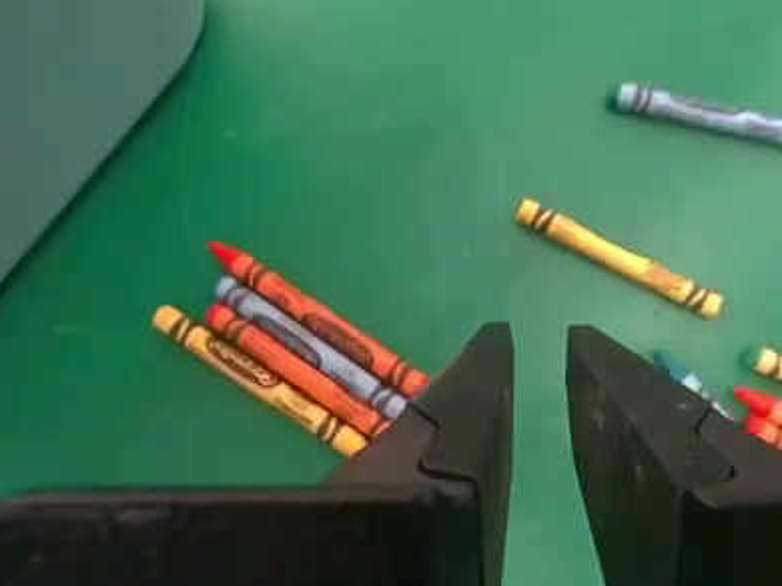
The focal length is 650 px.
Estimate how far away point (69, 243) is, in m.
0.230
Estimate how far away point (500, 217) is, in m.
0.238
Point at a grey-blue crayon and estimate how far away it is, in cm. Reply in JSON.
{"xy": [640, 101], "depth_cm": 24.4}
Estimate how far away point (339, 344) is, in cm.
22.1
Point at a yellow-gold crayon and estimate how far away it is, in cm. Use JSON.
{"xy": [778, 366], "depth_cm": 22.5}
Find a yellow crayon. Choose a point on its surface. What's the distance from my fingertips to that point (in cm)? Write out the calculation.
Where the fingertips would meet: at (543, 352), depth: about 11.0 cm
Yellow crayon: at (546, 221), depth: about 23.4 cm
Forward = object depth - fingertip depth = 23.4 - 11.0 = 12.4 cm
Right of the fingertips: about 1.3 cm
Down from the fingertips: about -2.5 cm
Total distance = sqrt(forward^2 + right^2 + down^2) = sqrt(12.4^2 + 1.3^2 + (-2.5)^2) = 12.7 cm
